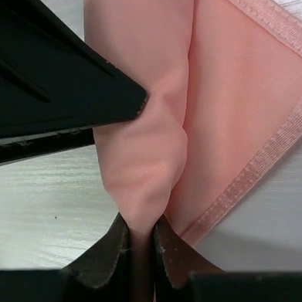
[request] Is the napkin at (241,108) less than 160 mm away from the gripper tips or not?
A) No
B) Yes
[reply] B
